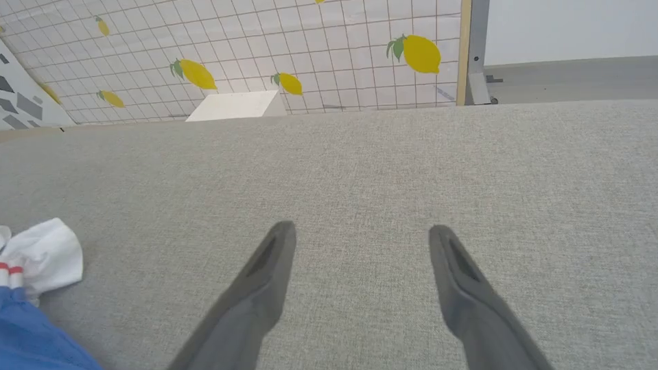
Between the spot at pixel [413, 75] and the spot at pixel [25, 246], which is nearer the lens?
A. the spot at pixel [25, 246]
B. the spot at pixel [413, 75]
A.
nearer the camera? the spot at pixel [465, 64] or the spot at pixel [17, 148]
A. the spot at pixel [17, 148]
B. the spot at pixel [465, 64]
A.
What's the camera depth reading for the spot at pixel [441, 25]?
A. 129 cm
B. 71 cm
B.
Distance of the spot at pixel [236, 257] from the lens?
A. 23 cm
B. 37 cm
A.
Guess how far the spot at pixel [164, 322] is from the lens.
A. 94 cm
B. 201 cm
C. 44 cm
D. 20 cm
D.
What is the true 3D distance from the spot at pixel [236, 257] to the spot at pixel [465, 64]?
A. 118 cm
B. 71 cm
B.
